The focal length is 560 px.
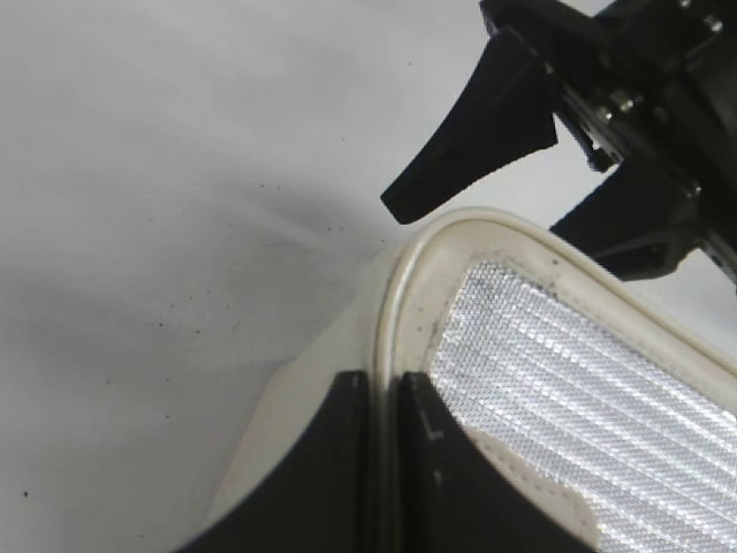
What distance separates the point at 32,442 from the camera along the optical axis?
22.2 cm

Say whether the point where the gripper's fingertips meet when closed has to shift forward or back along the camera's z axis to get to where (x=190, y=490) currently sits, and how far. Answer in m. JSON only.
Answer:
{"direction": "forward", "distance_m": 0.113}

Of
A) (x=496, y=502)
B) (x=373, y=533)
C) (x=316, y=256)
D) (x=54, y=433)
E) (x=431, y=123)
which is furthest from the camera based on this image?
(x=431, y=123)

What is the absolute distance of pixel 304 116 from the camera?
0.322 metres

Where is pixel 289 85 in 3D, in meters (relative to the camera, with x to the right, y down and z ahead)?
(-0.045, -0.099, 0.327)

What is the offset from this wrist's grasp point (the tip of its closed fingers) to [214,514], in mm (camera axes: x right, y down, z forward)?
(-64, 67, 109)

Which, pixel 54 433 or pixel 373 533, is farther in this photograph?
pixel 54 433

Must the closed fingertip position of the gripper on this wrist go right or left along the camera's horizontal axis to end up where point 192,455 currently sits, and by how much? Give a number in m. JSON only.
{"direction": "left", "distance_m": 0.076}

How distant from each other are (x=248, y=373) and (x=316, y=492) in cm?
19.0

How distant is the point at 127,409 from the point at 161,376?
0.018m

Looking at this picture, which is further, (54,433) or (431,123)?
(431,123)

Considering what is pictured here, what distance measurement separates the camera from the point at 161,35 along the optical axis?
31.2 cm

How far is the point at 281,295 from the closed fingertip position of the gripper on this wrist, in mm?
164

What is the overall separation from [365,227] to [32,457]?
181mm

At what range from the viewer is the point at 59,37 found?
0.292 metres

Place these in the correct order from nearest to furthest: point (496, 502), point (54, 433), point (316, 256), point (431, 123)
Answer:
point (496, 502)
point (54, 433)
point (316, 256)
point (431, 123)

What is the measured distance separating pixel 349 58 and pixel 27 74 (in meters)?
0.174

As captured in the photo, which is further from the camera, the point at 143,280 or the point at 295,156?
the point at 295,156

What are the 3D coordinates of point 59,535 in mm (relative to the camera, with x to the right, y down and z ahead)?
(-115, 104, 213)

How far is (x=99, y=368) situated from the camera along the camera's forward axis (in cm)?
23.9

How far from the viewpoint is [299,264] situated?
28.6 cm

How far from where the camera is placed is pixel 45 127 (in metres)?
0.272

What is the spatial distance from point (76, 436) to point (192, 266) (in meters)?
0.085

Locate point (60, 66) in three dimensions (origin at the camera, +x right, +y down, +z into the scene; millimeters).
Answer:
(-154, -96, 286)

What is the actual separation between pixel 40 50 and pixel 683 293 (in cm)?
39.7

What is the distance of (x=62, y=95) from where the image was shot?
0.281 meters

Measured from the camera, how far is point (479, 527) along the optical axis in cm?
6.7
